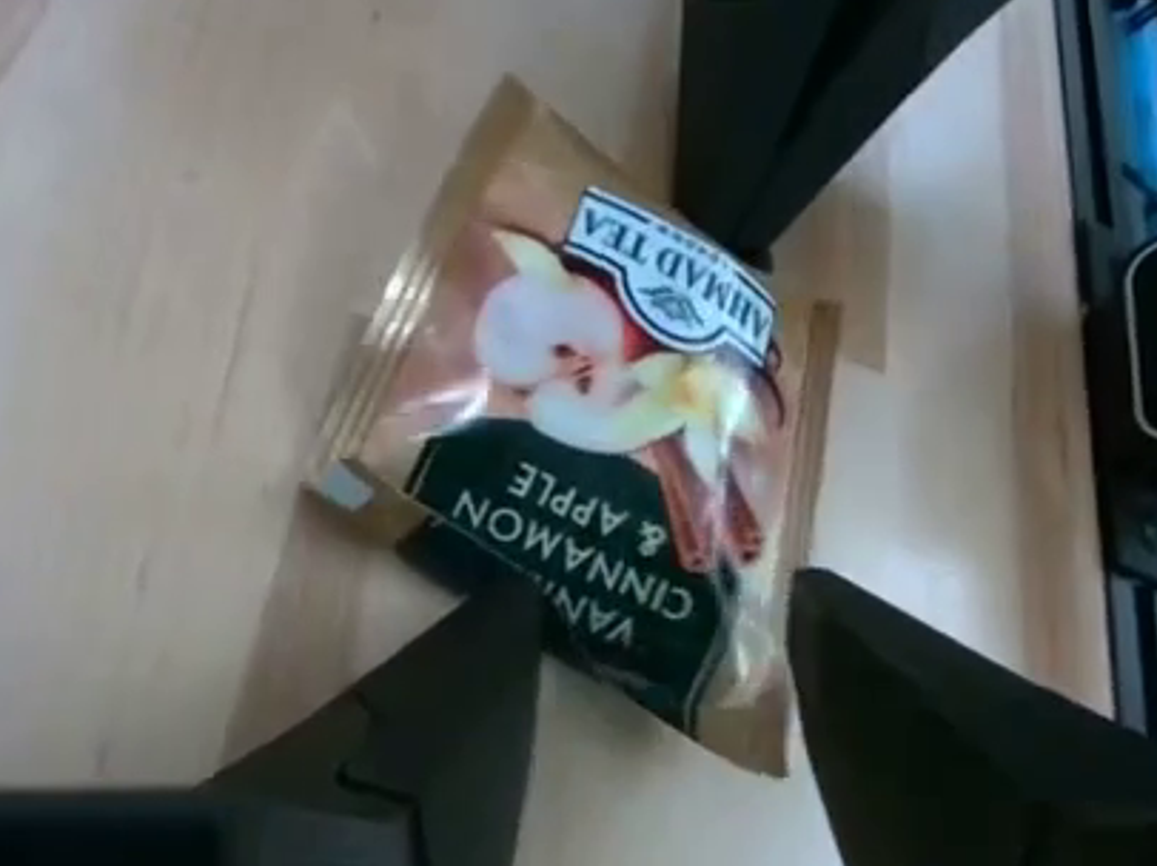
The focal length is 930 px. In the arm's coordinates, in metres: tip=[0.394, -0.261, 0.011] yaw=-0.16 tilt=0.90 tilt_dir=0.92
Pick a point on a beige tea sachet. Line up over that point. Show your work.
Beige tea sachet: pixel (594, 423)
Going straight down, the gripper lands at: (671, 616)
Offset right in the image ≈ -0.015 m
Offset up in the image ≈ 0.018 m
Image right, in the arm's axes = (cos(yaw), sin(yaw)) = (cos(-0.16), sin(-0.16)) = (0.987, -0.159)
Image up, in the arm's axes = (-sin(yaw), cos(yaw)) = (0.159, 0.987)
Move = offset right × image right + offset up × image up = -0.015 × (0.987, -0.159) + 0.018 × (0.159, 0.987) = (-0.012, 0.020) m
Target = tip + move = (0.394, -0.261) + (-0.012, 0.020) = (0.382, -0.241) m
Distance to move = √((-0.012)² + 0.020²) = 0.023 m
Already lined up (within 0.02 m)? 0.023 ≥ 0.02, so no
